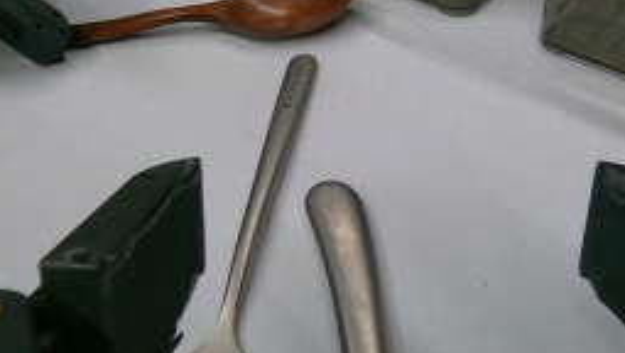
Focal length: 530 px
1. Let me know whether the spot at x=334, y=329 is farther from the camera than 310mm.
No
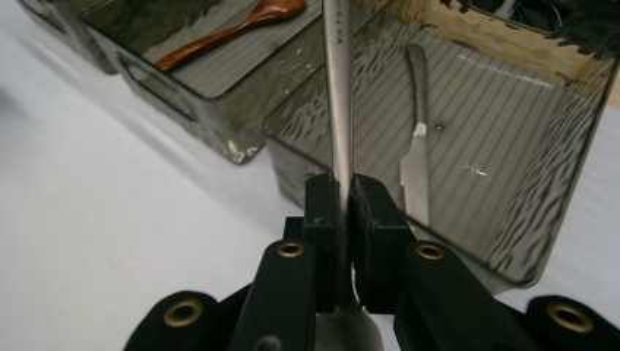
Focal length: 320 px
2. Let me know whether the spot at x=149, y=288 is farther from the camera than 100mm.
Yes
